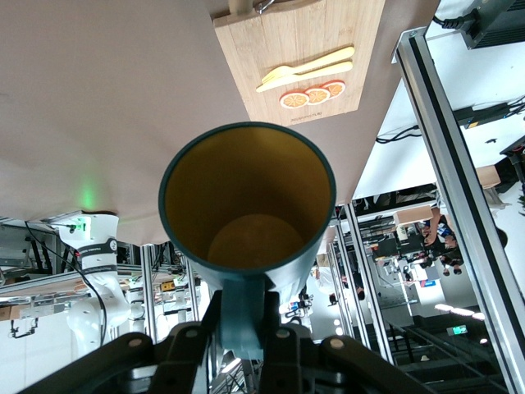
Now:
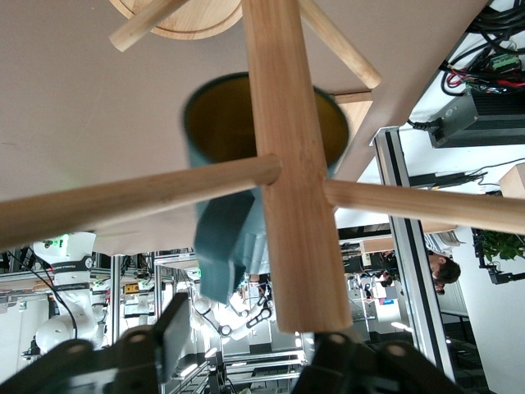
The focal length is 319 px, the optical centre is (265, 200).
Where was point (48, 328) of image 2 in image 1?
[77, 310]
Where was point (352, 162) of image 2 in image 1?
[374, 95]
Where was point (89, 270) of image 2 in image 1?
[115, 255]
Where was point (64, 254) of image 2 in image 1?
[88, 237]
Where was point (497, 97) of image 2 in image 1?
out of view
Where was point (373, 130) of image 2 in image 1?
[394, 37]
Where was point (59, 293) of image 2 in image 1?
[87, 276]
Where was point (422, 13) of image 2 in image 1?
out of view
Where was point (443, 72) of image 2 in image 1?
out of view
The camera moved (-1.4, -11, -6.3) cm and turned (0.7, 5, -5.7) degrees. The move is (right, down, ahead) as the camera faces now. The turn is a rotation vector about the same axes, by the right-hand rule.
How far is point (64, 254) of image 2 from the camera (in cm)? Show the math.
Same point in image 1: (88, 237)
Lens distortion: small
Corrected for the turn = (88, 237) rotated by (-0.7, -5, 5.7) degrees = (46, 223)
Shift in y = 223 - 254 = -31 px
Pixels from centre = 223 - 200 = 23 px
Depth = (focal length * move down - pixels from centre * move ahead) / shift = (319 * (-11) - 23 * (-6.3)) / (-31) = (-3509 - (-144.9)) / (-31) = -3364.1 / (-31) = 108.5 cm
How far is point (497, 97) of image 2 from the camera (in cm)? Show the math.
Same point in image 1: out of view, so can't triangulate
Depth by eye ~ 52.8 cm
